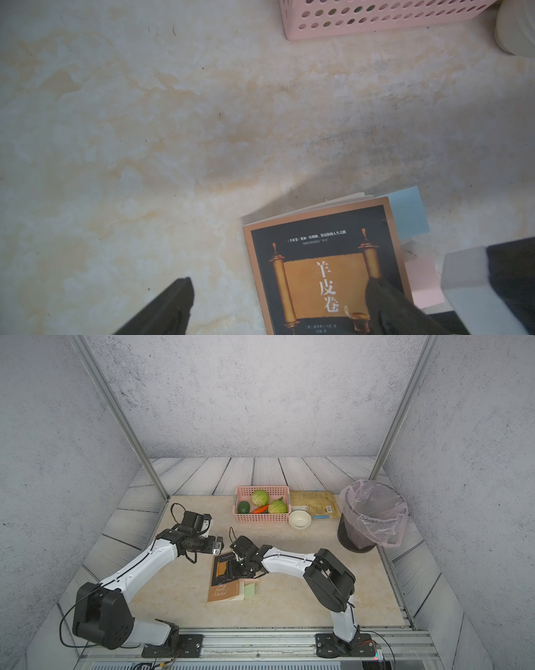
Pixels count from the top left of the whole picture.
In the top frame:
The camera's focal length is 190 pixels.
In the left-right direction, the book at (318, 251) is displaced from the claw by 4.4 cm to the right.
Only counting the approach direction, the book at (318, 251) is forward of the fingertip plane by 6.4 cm.
